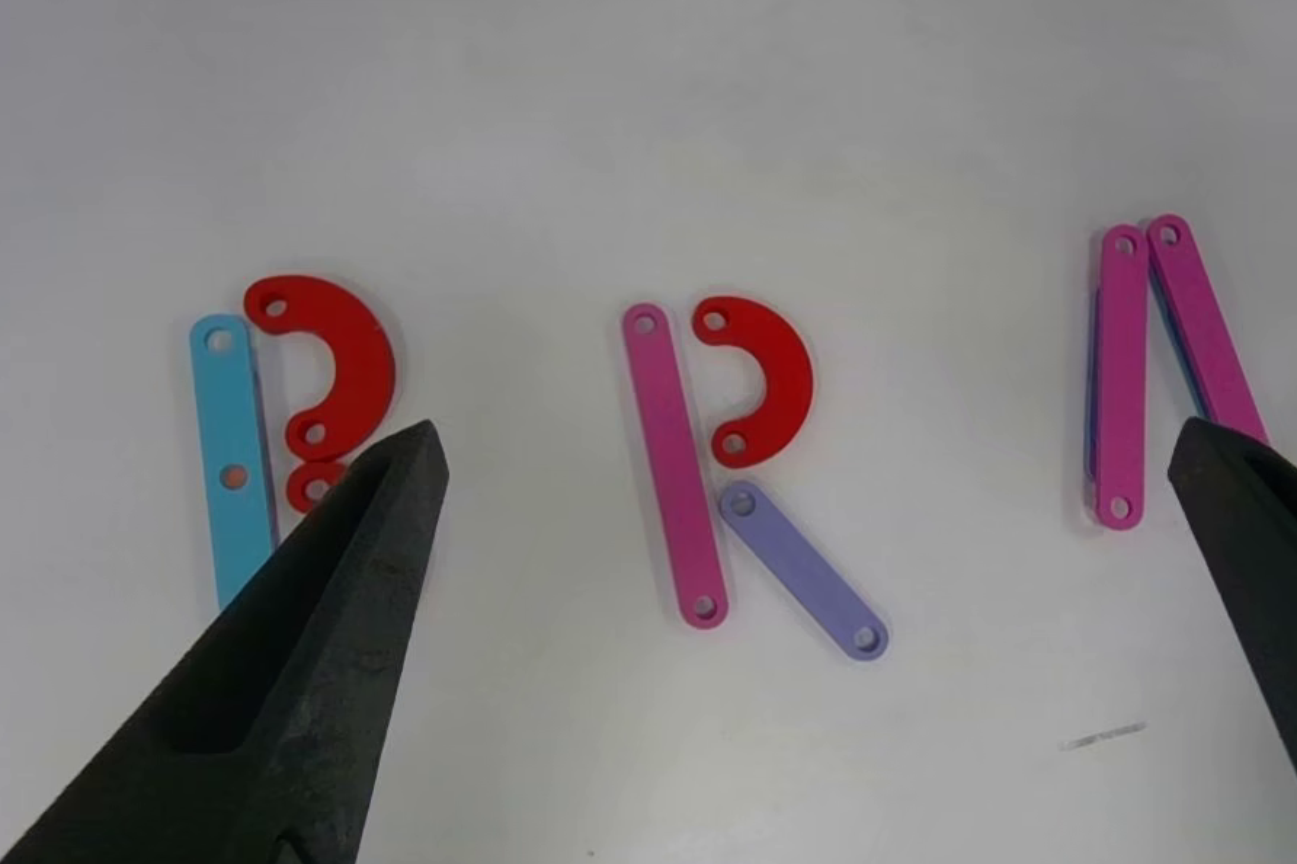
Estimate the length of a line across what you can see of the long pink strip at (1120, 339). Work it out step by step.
Physical size ~ 13.1 cm
Edge pixels: (1117, 528), (1122, 226)
Apparent size = sqrt((1122 - 1117)**2 + (528 - 226)**2) = 302 px
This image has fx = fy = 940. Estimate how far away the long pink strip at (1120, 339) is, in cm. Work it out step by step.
Distance = focal length * physical size / apparent size = 940 * 13.1 / 302 = 40.8 cm
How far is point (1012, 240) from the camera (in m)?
0.403
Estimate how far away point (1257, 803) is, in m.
0.382
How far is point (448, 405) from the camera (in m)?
0.360
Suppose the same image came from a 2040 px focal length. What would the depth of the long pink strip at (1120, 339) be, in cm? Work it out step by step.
Distance = focal length * physical size / apparent size = 2040 * 13.1 / 302 = 88.5 cm
